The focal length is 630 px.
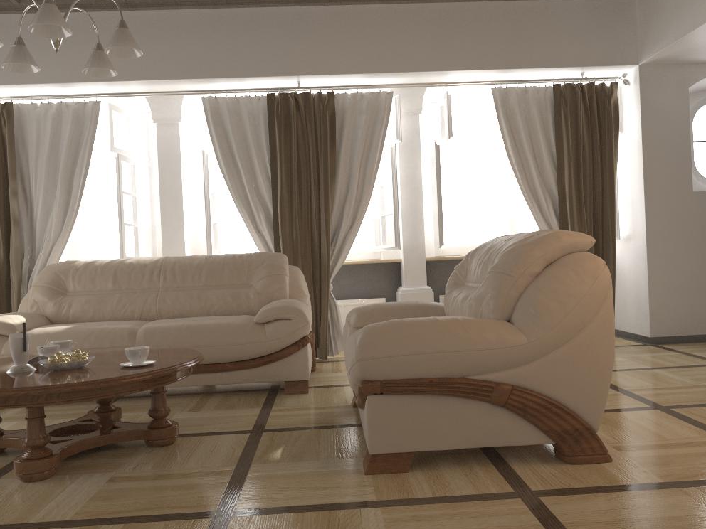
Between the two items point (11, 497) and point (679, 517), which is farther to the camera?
point (11, 497)

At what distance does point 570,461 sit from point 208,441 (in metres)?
1.58

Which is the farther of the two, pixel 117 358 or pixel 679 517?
pixel 117 358

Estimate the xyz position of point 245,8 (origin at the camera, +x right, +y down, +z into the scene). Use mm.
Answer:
(-852, -2041, 5027)

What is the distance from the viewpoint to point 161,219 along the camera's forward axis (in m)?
5.54

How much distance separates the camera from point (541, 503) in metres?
2.02

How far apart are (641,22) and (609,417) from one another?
141 inches

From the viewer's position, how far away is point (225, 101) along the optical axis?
518 centimetres

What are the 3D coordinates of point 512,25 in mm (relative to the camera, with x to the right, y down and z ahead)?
(1292, -1939, 5116)

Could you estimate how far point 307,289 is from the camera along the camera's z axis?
4640mm

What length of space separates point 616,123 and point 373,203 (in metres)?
2.24

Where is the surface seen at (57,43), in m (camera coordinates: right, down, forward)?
(-1.35, -1.01, 2.88)

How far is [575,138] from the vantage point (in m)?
5.26

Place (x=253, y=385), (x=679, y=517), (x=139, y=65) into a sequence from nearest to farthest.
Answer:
(x=679, y=517) < (x=253, y=385) < (x=139, y=65)

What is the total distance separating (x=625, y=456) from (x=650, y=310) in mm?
3106

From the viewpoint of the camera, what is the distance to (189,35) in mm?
5009

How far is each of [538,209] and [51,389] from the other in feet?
13.4

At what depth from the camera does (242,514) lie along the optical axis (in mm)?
2044

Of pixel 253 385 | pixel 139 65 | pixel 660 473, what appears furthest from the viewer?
pixel 139 65

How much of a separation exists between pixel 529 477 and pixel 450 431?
320 mm

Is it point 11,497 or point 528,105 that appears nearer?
point 11,497

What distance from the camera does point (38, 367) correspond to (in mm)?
2805

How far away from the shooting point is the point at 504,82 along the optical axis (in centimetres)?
528
